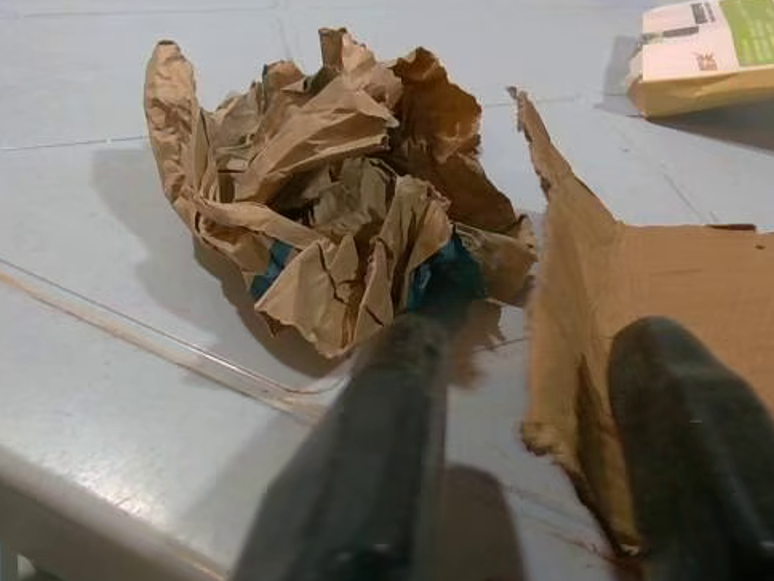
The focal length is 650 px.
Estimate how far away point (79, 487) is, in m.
0.104
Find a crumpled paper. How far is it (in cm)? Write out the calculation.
Location: (320, 184)
Edge pixels: (180, 219), (480, 132)
Size in pixels = √((480 - 180)² + (219 - 132)²) = 312 px
Real size ≈ 6.8 cm
Depth = focal length × real size / size in pixels = 650 × 6.8 / 312 = 14.2 cm
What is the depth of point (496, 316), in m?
0.145
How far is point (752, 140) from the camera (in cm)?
24.1
